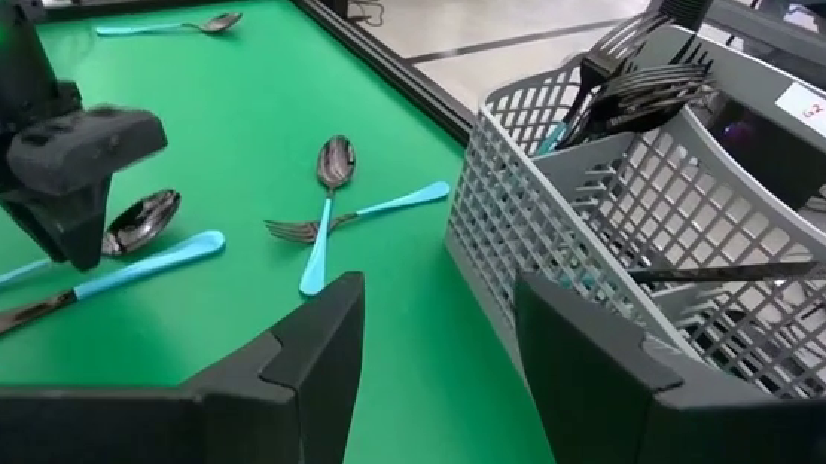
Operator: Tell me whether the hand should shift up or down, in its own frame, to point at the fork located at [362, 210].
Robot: Down
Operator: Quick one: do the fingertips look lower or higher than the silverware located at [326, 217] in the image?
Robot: Lower
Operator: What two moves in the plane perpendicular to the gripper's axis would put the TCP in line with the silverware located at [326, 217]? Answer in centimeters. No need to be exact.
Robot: Left by 7 centimeters; down by 10 centimeters
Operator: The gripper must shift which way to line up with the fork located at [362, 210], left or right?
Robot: Left
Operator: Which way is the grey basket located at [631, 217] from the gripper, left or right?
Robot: Right
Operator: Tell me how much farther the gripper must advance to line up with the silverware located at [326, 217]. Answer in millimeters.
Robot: 276 millimeters
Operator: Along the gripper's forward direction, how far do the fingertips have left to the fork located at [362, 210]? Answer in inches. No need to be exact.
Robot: 11 inches
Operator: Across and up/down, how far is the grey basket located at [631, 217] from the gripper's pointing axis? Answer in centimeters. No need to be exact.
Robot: Right by 15 centimeters; down by 7 centimeters
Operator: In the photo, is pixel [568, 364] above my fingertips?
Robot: No
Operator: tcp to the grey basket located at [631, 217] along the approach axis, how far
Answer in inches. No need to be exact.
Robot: 8 inches
